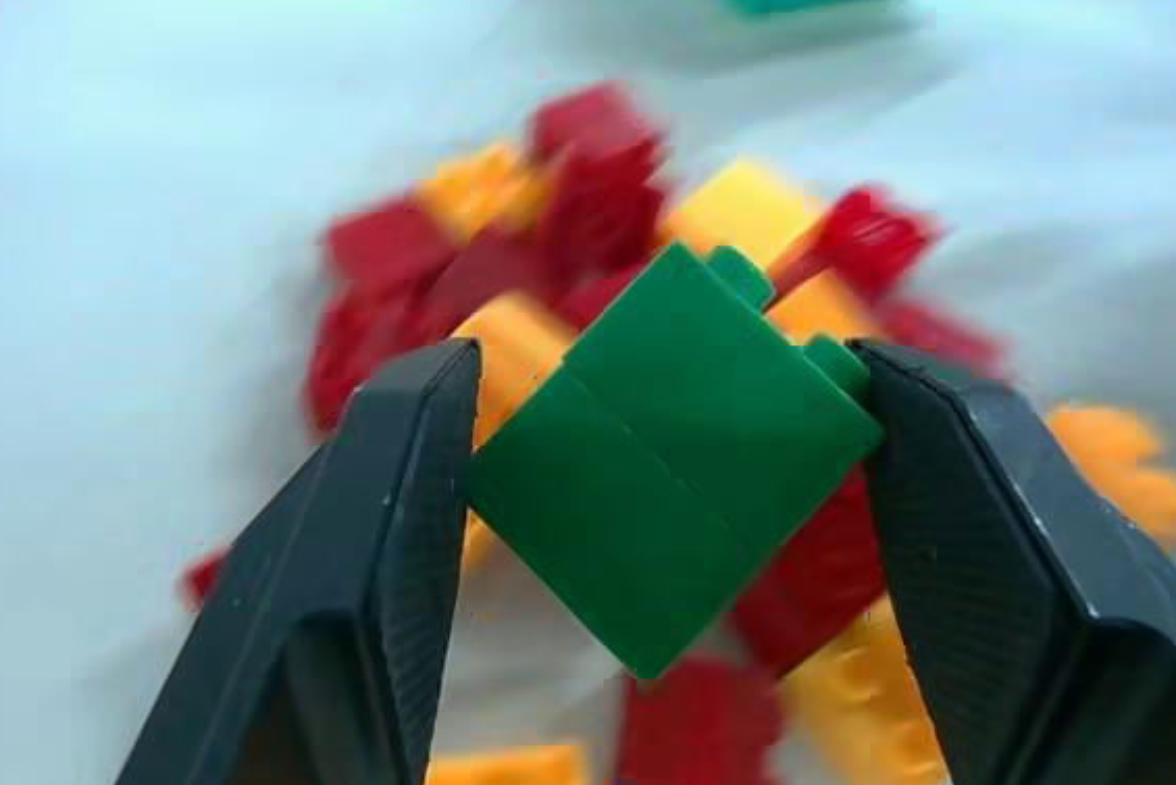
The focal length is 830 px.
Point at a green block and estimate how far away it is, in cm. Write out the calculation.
Position in the image: (583, 500)
Opposite edges: (506, 425), (706, 625)
Apparent span = √((706 - 506)² + (625 - 425)²) = 283 px
True span ≈ 3.2 cm
Depth = focal length × true span / apparent span = 830 × 3.2 / 283 = 9.4 cm
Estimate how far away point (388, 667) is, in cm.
6.3
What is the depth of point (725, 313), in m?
0.091
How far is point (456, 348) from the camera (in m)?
0.095
